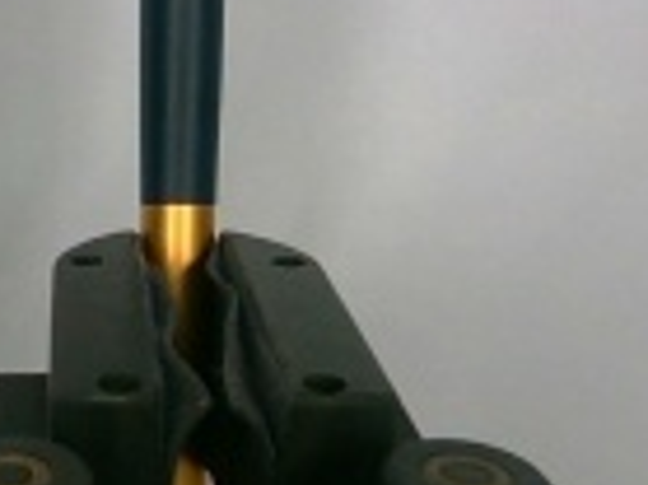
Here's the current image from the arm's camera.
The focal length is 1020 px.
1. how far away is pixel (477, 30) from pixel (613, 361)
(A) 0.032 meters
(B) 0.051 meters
B
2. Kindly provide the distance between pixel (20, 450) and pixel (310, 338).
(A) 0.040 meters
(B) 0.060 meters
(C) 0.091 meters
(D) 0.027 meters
D
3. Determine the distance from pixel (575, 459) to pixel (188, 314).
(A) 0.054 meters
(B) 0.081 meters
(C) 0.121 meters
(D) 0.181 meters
B
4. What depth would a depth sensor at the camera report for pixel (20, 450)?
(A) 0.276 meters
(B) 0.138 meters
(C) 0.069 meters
C
